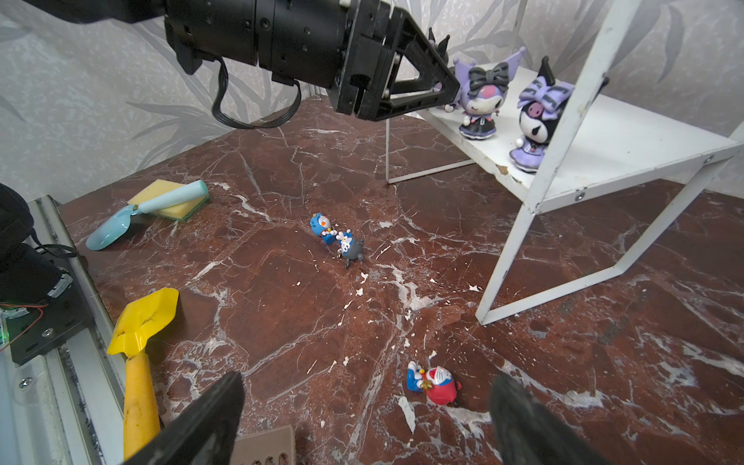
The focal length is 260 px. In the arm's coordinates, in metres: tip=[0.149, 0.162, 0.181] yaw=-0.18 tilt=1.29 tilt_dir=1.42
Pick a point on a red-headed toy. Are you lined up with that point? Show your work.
Red-headed toy: pixel (437, 383)
Spot straight below the gripper: below the image
Gap right in the image ~ 0.056 m
Gap up in the image ~ 0.050 m
Image right, in the arm's axes = (cos(yaw), sin(yaw)) = (cos(-0.18), sin(-0.18)) = (0.984, -0.179)
Image up, in the arm's axes = (-sin(yaw), cos(yaw)) = (0.179, 0.984)
Move = gap right * image right + gap up * image up = 0.056 * (0.984, -0.179) + 0.050 * (0.179, 0.984) = (0.064, 0.039) m
New position = tip + move = (0.149, 0.162) + (0.064, 0.039) = (0.213, 0.201) m
Distance to move = sqrt(0.064**2 + 0.039**2) = 0.075 m
Lined up (within 0.02 m)? 0.075 >= 0.02, so no
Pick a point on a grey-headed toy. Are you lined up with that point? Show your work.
Grey-headed toy: pixel (352, 249)
Spot straight below the gripper: below the image
Gap right in the image ~ -0.023 m
Gap up in the image ~ 0.210 m
Image right, in the arm's axes = (cos(yaw), sin(yaw)) = (cos(-0.18), sin(-0.18)) = (0.984, -0.179)
Image up, in the arm's axes = (-sin(yaw), cos(yaw)) = (0.179, 0.984)
Move = gap right * image right + gap up * image up = -0.023 * (0.984, -0.179) + 0.210 * (0.179, 0.984) = (0.015, 0.211) m
New position = tip + move = (0.149, 0.162) + (0.015, 0.211) = (0.164, 0.373) m
Distance to move = sqrt(0.015**2 + 0.211**2) = 0.212 m
Lined up (within 0.02 m)? 0.212 >= 0.02, so no
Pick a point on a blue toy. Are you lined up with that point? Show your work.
Blue toy: pixel (321, 227)
Spot straight below the gripper: below the image
Gap right in the image ~ -0.070 m
Gap up in the image ~ 0.257 m
Image right, in the arm's axes = (cos(yaw), sin(yaw)) = (cos(-0.18), sin(-0.18)) = (0.984, -0.179)
Image up, in the arm's axes = (-sin(yaw), cos(yaw)) = (0.179, 0.984)
Move = gap right * image right + gap up * image up = -0.070 * (0.984, -0.179) + 0.257 * (0.179, 0.984) = (-0.023, 0.265) m
New position = tip + move = (0.149, 0.162) + (-0.023, 0.265) = (0.126, 0.427) m
Distance to move = sqrt((-0.023)**2 + 0.265**2) = 0.266 m
Lined up (within 0.02 m)? 0.266 >= 0.02, so no
